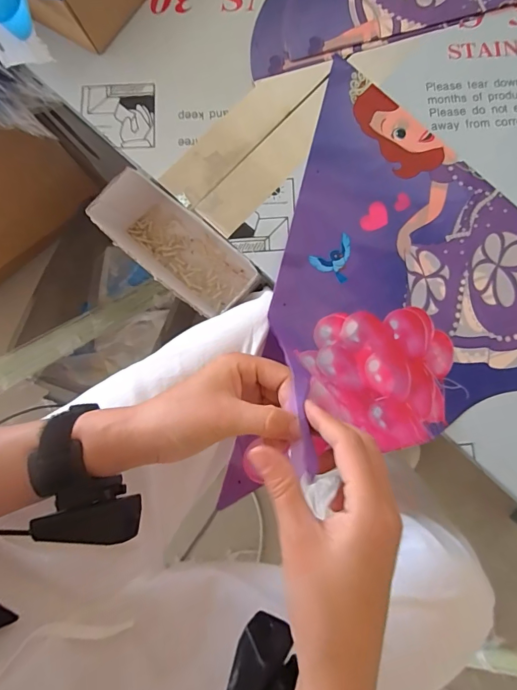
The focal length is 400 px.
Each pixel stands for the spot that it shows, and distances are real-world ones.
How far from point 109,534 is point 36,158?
691 millimetres

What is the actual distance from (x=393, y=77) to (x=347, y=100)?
6.5 centimetres

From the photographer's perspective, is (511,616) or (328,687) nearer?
(328,687)

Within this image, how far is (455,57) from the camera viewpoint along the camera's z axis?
434mm

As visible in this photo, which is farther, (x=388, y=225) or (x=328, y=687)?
(x=388, y=225)

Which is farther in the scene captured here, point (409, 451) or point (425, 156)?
point (409, 451)

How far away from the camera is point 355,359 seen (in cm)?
41.6

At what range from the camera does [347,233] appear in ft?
1.42

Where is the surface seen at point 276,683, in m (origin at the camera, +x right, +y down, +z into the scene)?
(0.014, 0.191, 0.259)

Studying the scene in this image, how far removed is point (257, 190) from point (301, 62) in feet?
0.60

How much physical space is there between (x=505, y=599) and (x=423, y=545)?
26.93 inches

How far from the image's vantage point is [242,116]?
46.1cm

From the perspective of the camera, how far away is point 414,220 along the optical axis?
42.6cm

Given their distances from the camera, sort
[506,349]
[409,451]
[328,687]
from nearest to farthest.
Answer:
[328,687]
[506,349]
[409,451]

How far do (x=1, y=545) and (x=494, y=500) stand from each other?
0.87 meters

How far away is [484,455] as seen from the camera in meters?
0.41

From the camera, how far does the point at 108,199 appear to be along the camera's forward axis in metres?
0.49

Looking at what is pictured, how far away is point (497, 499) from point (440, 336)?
0.63 m

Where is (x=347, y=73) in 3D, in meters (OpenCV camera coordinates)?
(0.113, -0.341, 0.444)

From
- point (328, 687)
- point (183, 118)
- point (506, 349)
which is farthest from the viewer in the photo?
point (183, 118)

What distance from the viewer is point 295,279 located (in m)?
0.43

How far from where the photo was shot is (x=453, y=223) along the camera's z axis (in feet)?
1.38

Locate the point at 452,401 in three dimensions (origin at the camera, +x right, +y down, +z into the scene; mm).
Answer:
(208, 57, 412)
